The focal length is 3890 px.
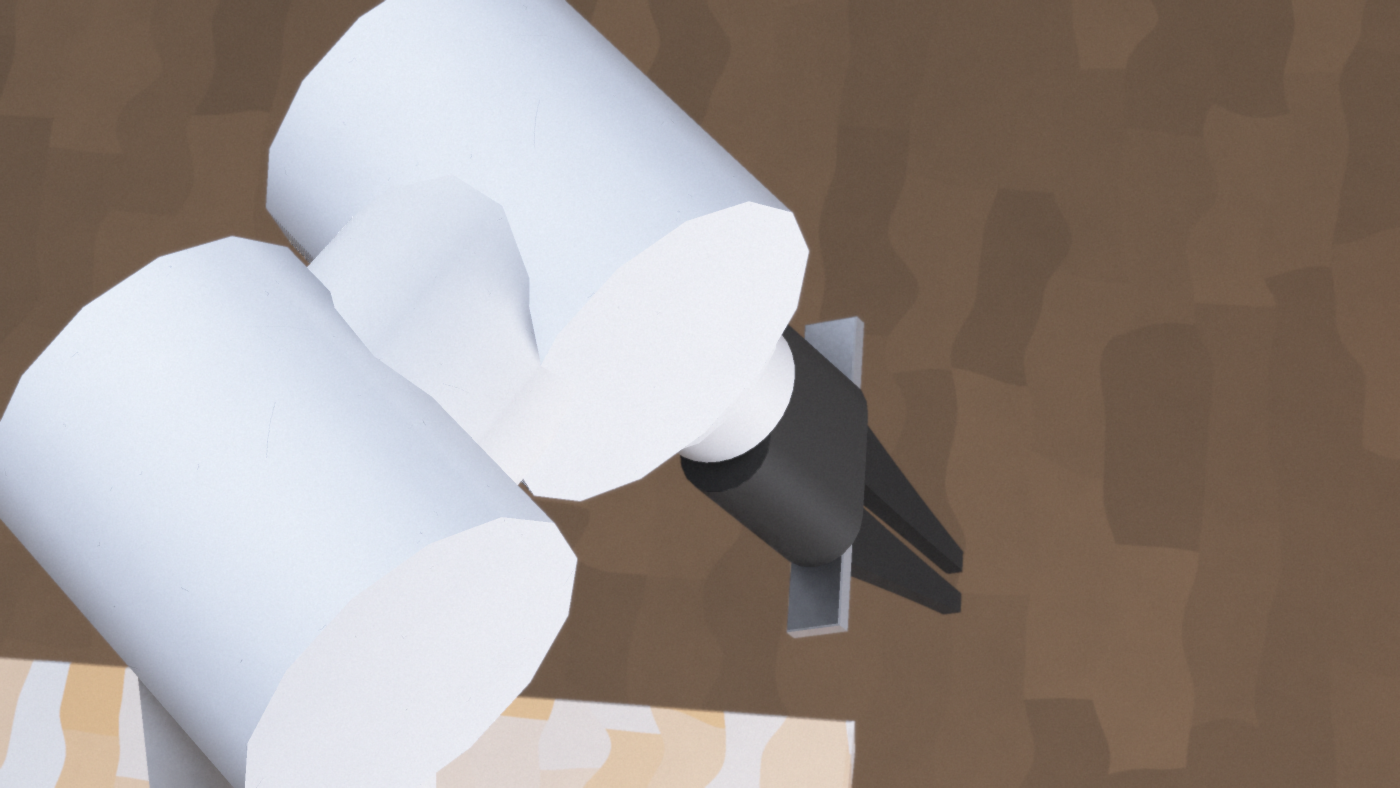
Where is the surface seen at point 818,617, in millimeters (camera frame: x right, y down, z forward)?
(35, 66, 1155)

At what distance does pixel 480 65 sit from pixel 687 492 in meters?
1.56

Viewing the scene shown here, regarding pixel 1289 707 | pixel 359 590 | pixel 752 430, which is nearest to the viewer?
pixel 359 590

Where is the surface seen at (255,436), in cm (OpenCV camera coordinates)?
(-10.4, 1.0, 91.0)

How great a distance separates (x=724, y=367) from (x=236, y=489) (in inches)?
7.18

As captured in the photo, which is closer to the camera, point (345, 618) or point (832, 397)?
point (345, 618)

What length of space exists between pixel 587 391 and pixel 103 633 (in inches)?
5.66

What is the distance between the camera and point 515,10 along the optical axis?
1.03 metres

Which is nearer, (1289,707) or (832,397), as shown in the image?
(832,397)

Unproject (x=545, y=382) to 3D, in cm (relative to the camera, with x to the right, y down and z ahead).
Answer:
(-3.9, -0.3, 98.1)

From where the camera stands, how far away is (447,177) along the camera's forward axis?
99.6 cm

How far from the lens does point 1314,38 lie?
9.047 feet

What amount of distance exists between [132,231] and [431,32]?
1719 mm

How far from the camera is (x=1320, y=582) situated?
8.226 feet

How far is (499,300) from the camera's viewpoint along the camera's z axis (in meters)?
0.97

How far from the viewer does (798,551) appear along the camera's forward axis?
1.15 m

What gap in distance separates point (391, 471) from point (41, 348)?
5.857 ft

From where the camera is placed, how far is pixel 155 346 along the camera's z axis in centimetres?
92.6

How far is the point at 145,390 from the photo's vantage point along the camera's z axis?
920 millimetres

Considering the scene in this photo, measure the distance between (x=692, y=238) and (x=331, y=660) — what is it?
0.519 feet

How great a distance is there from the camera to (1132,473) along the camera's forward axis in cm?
255.9

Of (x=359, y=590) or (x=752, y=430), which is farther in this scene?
(x=752, y=430)

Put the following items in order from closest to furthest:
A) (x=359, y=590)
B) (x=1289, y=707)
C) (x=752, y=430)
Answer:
(x=359, y=590), (x=752, y=430), (x=1289, y=707)
